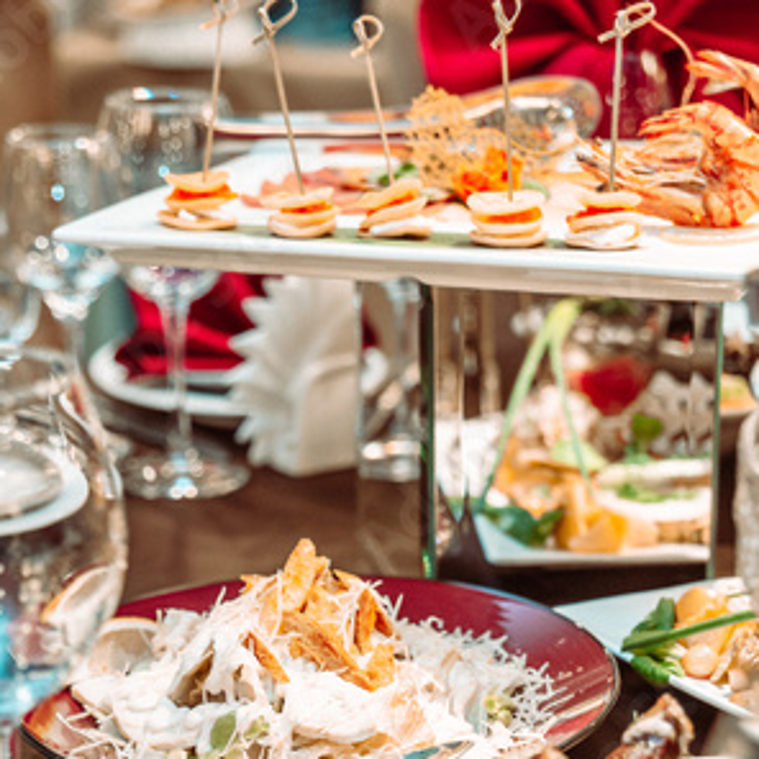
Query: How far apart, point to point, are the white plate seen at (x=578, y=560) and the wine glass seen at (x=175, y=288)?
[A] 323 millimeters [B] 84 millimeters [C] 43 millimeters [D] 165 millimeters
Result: A
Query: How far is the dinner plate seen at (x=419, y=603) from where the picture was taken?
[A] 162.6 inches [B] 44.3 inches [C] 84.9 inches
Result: B
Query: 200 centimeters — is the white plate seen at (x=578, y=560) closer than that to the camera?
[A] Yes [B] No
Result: A
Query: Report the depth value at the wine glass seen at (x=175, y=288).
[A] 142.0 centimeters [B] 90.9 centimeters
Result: A
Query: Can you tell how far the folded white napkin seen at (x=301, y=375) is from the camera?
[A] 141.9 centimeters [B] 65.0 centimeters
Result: A
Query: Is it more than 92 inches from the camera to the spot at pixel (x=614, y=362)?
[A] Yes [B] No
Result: B
